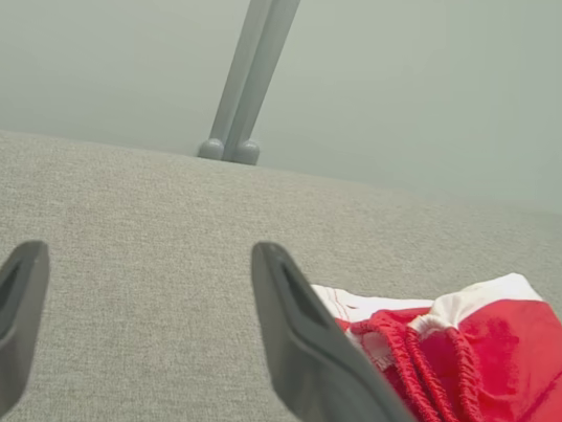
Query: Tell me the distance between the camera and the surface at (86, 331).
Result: From the lens, the surface at (86, 331) is about 235 millimeters away.
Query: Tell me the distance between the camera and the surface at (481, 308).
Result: From the lens, the surface at (481, 308) is about 310 millimeters away.
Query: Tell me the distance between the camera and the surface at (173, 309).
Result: From the lens, the surface at (173, 309) is about 269 millimeters away.
